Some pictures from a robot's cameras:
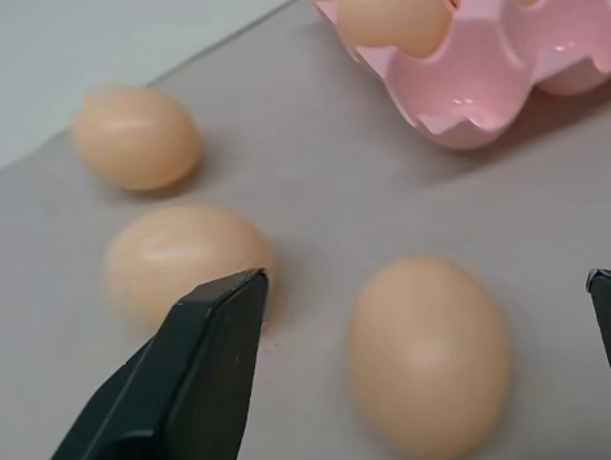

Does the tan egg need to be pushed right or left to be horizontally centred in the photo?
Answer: right
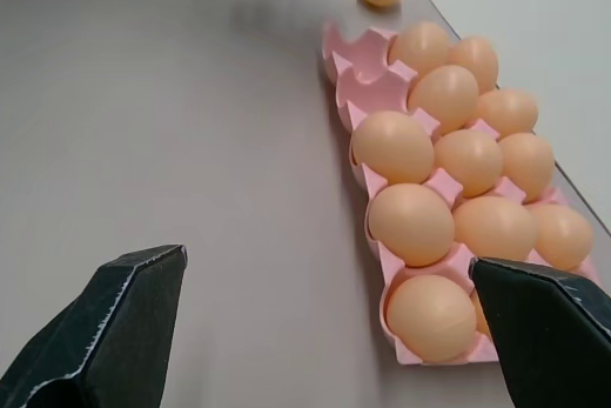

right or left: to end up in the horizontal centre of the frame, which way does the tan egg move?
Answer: left
